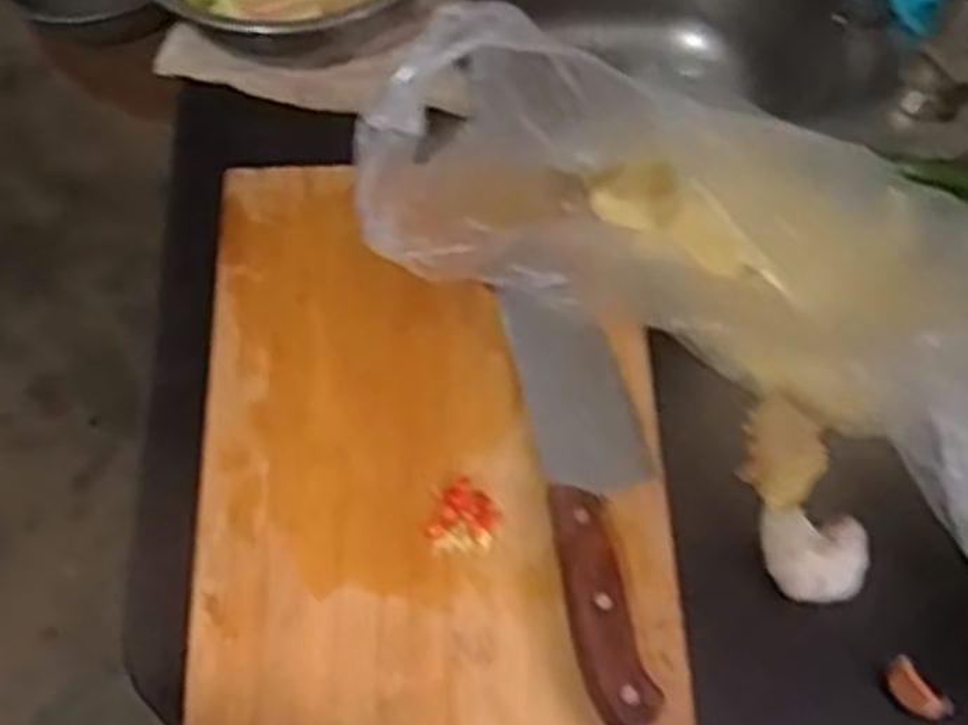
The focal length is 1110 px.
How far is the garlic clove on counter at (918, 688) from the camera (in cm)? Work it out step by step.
Endpoints: (891, 661), (948, 718)
Real size ≈ 3.9 cm
Apparent size = √((948 − 891)² + (718 − 661)²) = 81 px
Distance = focal length × real size / apparent size = 1110 × 3.9 / 81 = 53.4 cm
